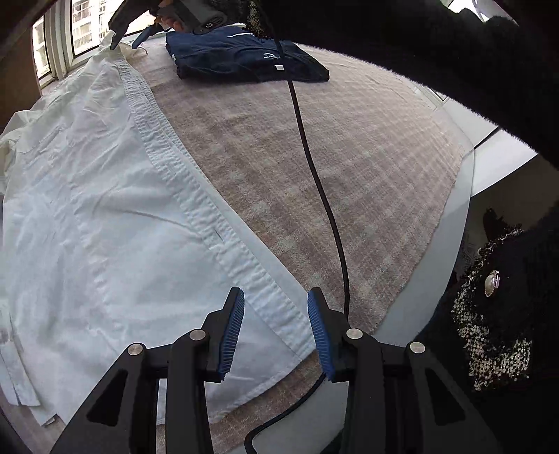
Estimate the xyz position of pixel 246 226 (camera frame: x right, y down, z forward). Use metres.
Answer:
(-0.026, -0.008, 0.179)

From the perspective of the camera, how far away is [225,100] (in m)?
0.236

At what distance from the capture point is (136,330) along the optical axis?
11.8cm

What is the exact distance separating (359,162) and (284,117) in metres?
0.116

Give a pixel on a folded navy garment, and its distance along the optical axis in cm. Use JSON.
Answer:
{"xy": [241, 59], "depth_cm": 25.2}

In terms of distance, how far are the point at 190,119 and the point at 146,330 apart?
21.8cm

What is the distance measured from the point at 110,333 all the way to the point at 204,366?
0.108m

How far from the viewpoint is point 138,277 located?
0.133 m

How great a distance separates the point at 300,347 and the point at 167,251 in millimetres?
127

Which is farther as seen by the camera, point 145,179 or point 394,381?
point 145,179

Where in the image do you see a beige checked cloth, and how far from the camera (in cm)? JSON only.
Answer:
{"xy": [372, 174], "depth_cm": 26.1}

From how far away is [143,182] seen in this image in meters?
0.165

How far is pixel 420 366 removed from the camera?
5.5cm

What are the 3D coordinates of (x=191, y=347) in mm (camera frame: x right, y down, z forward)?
(-32, 42, 69)

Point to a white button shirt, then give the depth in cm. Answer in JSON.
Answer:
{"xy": [104, 216], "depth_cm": 14.2}

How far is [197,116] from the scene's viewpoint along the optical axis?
0.696 ft

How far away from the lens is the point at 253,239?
0.177 m

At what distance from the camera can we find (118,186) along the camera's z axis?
15.6 cm

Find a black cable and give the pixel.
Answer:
(328, 209)

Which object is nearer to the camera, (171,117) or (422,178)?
(171,117)

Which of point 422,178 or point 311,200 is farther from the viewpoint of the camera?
point 422,178
